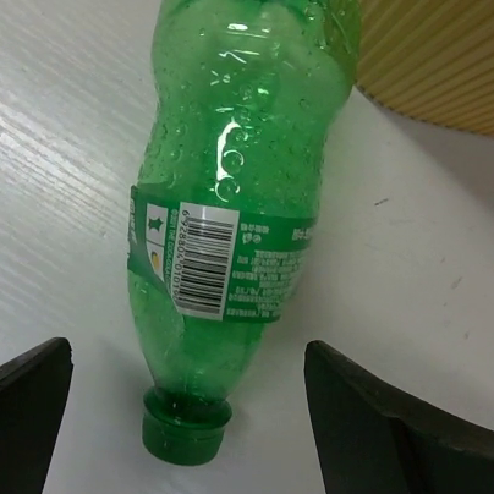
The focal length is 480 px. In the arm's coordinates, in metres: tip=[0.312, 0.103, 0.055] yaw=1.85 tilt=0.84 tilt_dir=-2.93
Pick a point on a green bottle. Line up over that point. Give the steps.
Green bottle: at (254, 73)
Where the gripper would land: (185, 351)
Offset right in the picture ≈ 0.018 m
Offset up in the picture ≈ 0.078 m
Picture right, in the arm's axes = (cos(yaw), sin(yaw)) = (cos(1.85), sin(1.85)) = (-0.276, 0.961)
Picture up, in the arm's axes = (-sin(yaw), cos(yaw)) = (-0.961, -0.276)
Move = offset right · picture right + offset up · picture up = 0.018 · (-0.276, 0.961) + 0.078 · (-0.961, -0.276) = (-0.080, -0.004) m
Goal = tip + move = (0.312, 0.103) + (-0.080, -0.004) = (0.232, 0.099) m
Length of the move = √((-0.080)² + (-0.004)²) = 0.080 m
Lined up to begin with (within 0.02 m)? 0.080 ≥ 0.02, so no
